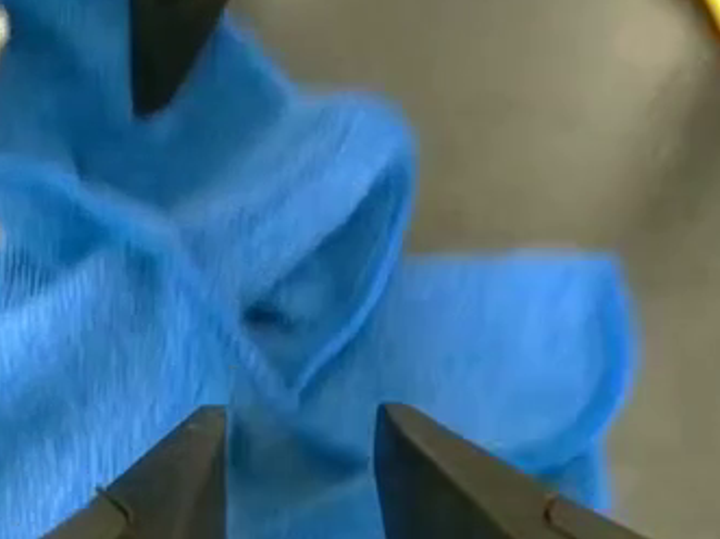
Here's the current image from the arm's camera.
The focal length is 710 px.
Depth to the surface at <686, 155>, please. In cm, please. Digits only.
19.6
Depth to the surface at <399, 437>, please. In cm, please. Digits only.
9.4
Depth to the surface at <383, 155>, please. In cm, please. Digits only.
15.5
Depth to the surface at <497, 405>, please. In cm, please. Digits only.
14.3
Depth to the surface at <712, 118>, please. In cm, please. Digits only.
20.4
